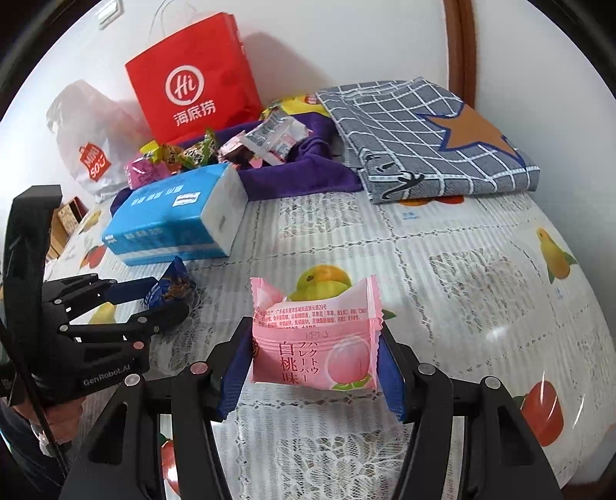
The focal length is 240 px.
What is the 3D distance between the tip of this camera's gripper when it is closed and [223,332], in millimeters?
74

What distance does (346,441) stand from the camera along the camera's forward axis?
0.341 ft

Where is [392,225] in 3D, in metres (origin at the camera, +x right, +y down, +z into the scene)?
(0.071, -0.032, 0.201)

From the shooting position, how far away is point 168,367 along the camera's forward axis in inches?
5.56

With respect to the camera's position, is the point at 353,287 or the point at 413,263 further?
the point at 413,263

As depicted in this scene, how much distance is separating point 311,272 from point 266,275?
1.43 inches

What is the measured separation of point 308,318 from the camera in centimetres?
9.7

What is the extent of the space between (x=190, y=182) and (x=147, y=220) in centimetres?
5.4

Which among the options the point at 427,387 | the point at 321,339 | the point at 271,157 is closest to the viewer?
the point at 427,387

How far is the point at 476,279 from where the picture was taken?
15.3cm

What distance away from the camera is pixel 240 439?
0.360 feet

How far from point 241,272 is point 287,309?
4.12 inches

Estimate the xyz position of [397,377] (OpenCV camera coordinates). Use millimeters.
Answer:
(30, 41, 73)

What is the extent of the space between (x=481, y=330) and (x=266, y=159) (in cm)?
28.9

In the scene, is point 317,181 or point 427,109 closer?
point 317,181

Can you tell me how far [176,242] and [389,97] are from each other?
1.394 ft

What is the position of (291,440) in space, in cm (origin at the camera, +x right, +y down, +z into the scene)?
(-1.3, 10.3, 10.8)

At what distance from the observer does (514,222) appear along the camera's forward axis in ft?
0.600

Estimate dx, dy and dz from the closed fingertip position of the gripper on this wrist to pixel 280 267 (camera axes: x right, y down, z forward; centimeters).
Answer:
(-2.7, -3.2, 6.2)

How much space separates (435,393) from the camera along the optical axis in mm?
60

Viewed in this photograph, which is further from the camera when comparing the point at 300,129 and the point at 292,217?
the point at 300,129

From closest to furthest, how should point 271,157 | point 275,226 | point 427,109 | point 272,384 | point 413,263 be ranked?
point 272,384 < point 413,263 < point 275,226 < point 271,157 < point 427,109

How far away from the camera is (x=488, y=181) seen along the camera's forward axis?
0.202m

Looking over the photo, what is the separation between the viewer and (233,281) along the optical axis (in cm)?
18.9

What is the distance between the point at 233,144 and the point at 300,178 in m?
0.134

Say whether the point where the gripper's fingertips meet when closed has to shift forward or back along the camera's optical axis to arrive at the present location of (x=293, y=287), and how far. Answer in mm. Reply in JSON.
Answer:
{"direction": "forward", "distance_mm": 48}

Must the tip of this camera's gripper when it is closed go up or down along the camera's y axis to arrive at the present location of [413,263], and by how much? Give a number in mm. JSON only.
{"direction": "up", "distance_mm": 35}
